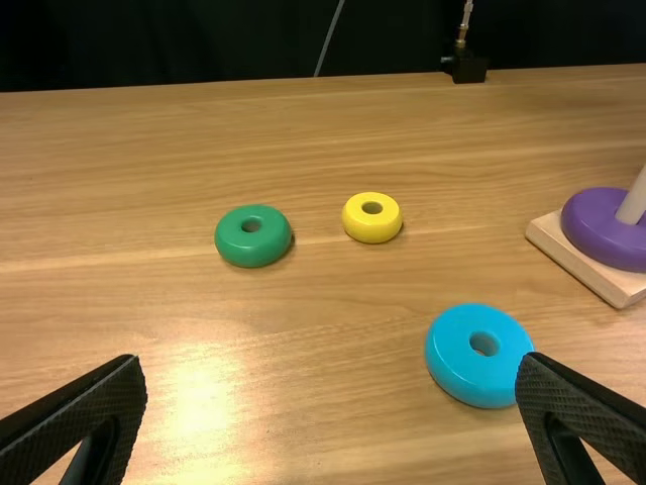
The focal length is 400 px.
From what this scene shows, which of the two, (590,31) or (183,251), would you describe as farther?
(590,31)

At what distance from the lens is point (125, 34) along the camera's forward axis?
21.20 inches

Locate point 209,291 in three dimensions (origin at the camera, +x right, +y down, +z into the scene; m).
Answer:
(-0.082, 0.036, 0.276)

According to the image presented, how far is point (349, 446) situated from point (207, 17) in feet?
1.838

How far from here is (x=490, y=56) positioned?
63.0 cm

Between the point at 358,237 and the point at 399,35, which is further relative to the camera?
the point at 399,35

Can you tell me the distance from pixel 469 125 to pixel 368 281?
280 mm

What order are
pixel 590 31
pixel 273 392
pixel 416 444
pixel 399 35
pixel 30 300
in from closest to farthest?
pixel 416 444 < pixel 273 392 < pixel 30 300 < pixel 399 35 < pixel 590 31

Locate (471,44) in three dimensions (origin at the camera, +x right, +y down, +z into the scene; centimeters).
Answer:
(22.9, -30.7, 61.5)

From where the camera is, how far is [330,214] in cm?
33.9

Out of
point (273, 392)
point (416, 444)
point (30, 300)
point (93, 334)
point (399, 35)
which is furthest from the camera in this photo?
point (399, 35)

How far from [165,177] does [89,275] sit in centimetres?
13.0

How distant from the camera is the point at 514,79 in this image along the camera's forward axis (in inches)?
22.66

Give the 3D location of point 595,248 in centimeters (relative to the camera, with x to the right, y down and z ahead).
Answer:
(18.2, 0.5, 26.4)

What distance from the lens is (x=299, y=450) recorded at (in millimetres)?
198

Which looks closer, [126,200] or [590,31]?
[126,200]

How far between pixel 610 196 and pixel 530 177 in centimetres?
9.6

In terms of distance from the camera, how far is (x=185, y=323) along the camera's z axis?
25.5cm

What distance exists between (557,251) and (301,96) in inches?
14.64

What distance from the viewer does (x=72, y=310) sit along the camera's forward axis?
0.263m

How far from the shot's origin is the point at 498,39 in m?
0.619

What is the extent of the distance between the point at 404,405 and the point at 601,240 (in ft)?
0.569

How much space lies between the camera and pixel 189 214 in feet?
1.114
